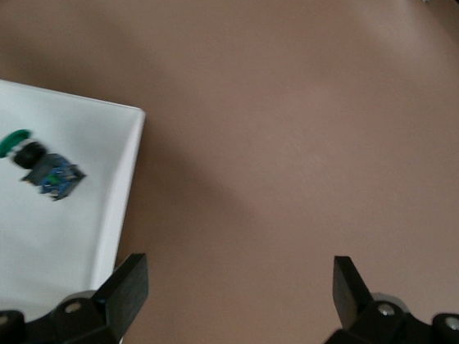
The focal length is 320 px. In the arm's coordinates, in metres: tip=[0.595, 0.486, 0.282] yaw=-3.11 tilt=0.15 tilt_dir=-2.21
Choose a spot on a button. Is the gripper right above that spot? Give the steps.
Button: pixel (44, 170)
Going straight down, the gripper lands at: (236, 191)
Gap right in the picture ≈ -0.221 m
Gap up in the picture ≈ 0.037 m
Picture right, in the arm's axes = (cos(yaw), sin(yaw)) = (cos(-3.11), sin(-3.11)) = (-1.000, -0.032)
Picture up, in the arm's axes = (-sin(yaw), cos(yaw)) = (0.032, -1.000)
Move = gap right * picture right + gap up * picture up = -0.221 * (-1.000, -0.032) + 0.037 * (0.032, -1.000) = (0.222, -0.030) m
New position = tip + move = (0.595, 0.486) + (0.222, -0.030) = (0.817, 0.456) m
Distance to move = sqrt(0.222^2 + (-0.030)^2) = 0.224 m
Lined up (within 0.02 m)? 0.224 >= 0.02, so no
